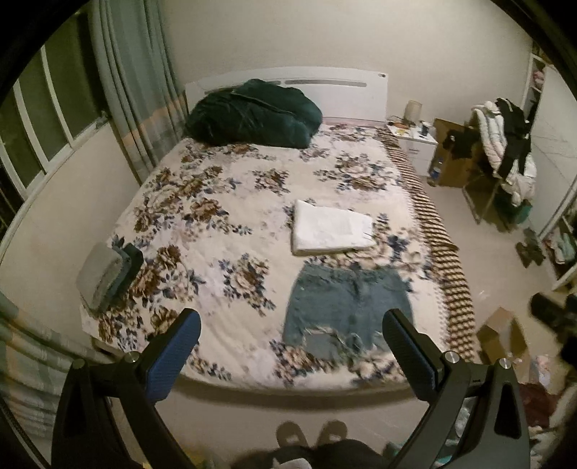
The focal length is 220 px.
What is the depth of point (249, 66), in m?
1.421
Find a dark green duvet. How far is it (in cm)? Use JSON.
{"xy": [252, 114], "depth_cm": 128.1}
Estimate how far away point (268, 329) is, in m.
0.685
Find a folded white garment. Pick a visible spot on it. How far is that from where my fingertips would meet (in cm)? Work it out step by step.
Where the fingertips would meet: pixel (289, 301), depth ≈ 13.1 cm
Folded white garment: pixel (330, 227), depth ≈ 85.8 cm
Forward = object depth − fingertip depth = 85.8 − 13.1 = 72.7 cm
Right of the fingertips ≈ 16.0 cm
Down from the fingertips ≈ -10.0 cm
Distance = √(forward² + right² + down²) = √(72.7² + 16.0² + (-10.0)²) = 75.1 cm
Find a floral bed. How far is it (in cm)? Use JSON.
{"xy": [224, 202], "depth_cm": 103.3}
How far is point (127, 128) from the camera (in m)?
1.073
